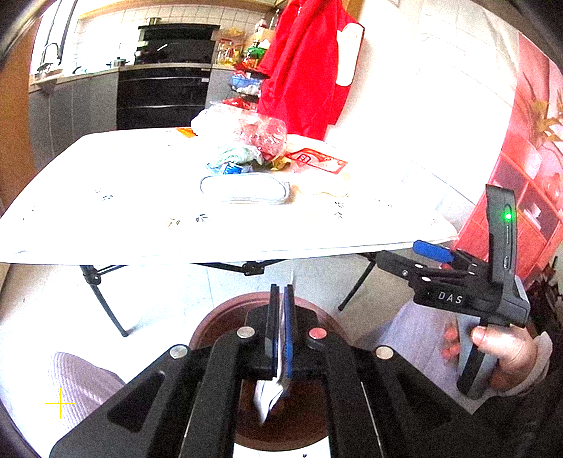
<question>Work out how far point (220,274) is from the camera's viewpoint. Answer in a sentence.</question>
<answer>The distance between the camera and point (220,274) comes out to 0.835 m.</answer>
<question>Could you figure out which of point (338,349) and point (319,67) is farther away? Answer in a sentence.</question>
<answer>Out of point (338,349) and point (319,67), the one further from the camera is point (319,67).</answer>
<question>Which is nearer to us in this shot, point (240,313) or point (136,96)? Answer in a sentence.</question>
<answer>Checking point (240,313) against point (136,96), the one with less depth is point (240,313).</answer>
